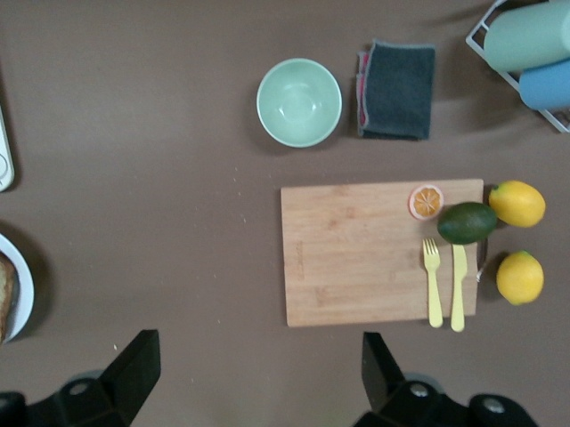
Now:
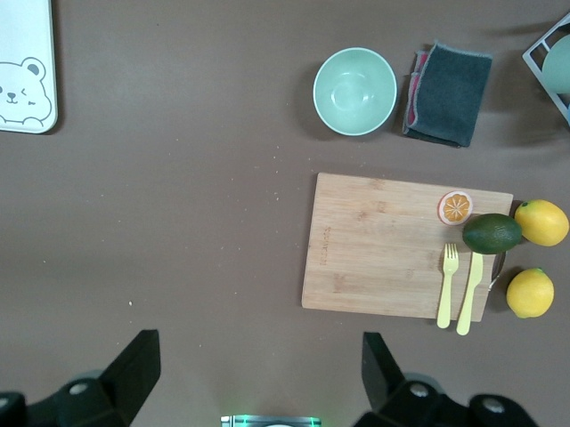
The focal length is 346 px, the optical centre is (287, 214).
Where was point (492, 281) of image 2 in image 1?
[479, 271]
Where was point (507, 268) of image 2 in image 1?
[492, 255]
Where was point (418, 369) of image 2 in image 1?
[417, 370]
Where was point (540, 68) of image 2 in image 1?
[483, 49]
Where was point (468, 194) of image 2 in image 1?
[437, 186]
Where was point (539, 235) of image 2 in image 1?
[516, 217]
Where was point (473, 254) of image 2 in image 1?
[453, 246]
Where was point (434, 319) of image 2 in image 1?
[426, 319]
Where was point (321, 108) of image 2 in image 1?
[269, 124]
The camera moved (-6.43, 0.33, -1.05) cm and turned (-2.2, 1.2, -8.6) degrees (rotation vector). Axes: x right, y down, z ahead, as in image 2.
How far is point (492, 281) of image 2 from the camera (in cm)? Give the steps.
Same point in image 1: (479, 271)
Lens distortion: small
With the camera's turn undone = (479, 271) rotated by (2.2, -1.2, 8.6) degrees = (459, 284)
Disparity in x = 459 - 492 = -33 px
Pixels from centre = 459 - 287 = 172 px
Depth = (focal length * move right - pixels from centre * move ahead) / disparity = (346 * (-6.43) - 172 * (-1.05)) / (-33) = (-2224.78 - (-180.6)) / (-33) = -2044.18 / (-33) = 61.9 cm
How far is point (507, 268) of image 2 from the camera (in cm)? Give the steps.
Same point in image 1: (492, 255)
Lens distortion: small
With the camera's turn undone = (492, 255) rotated by (2.2, -1.2, 8.6) degrees = (474, 270)
Disparity in x = 474 - 507 = -33 px
Pixels from centre = 474 - 287 = 187 px
Depth = (focal length * move right - pixels from centre * move ahead) / disparity = (346 * (-6.43) - 187 * (-1.05)) / (-33) = (-2224.78 - (-196.35)) / (-33) = -2028.43 / (-33) = 61.5 cm
